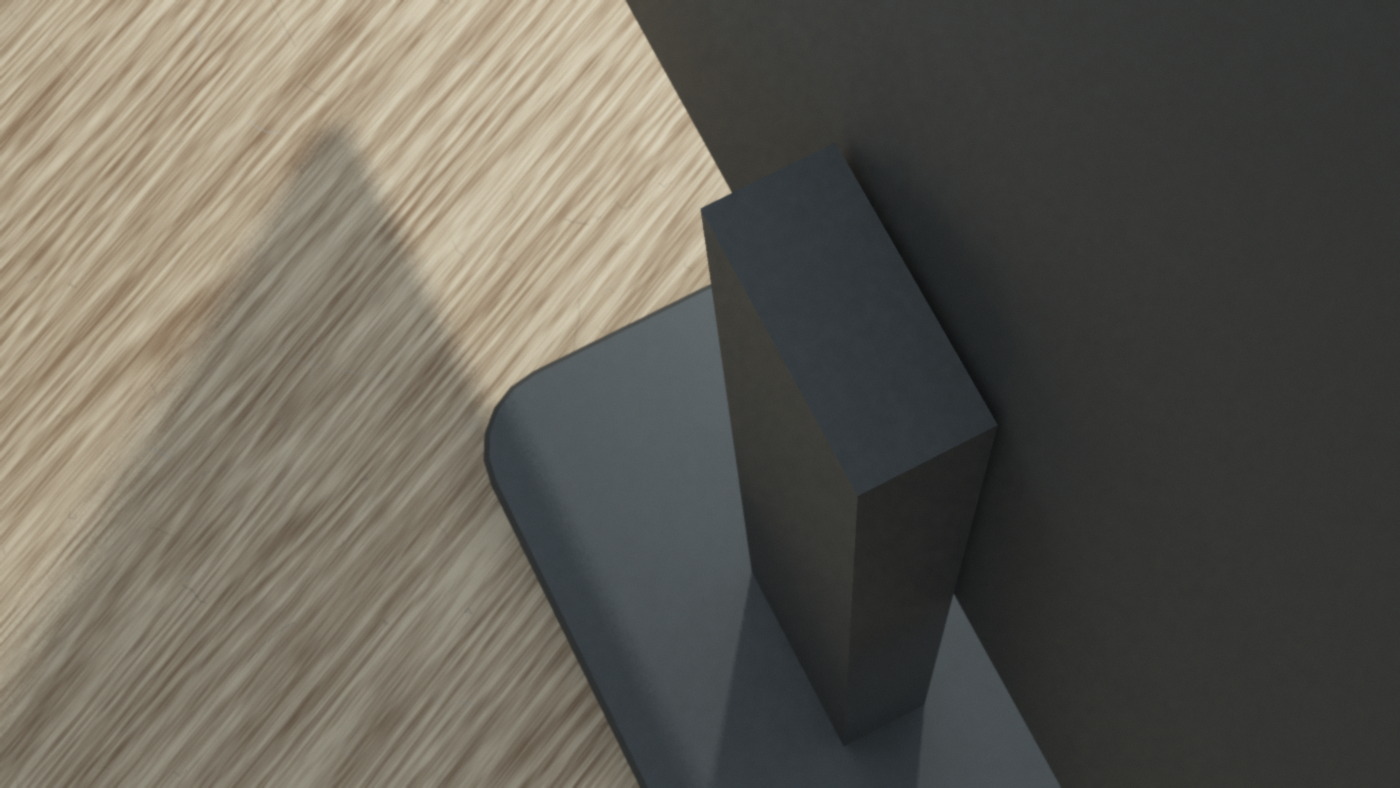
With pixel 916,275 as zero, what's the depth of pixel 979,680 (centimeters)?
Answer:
About 24.6 centimetres further away.
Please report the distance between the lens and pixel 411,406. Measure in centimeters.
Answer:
65.3 centimetres from the camera.
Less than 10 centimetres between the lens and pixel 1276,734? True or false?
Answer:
False.
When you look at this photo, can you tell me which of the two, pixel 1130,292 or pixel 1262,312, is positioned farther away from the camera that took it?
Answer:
That's pixel 1130,292.
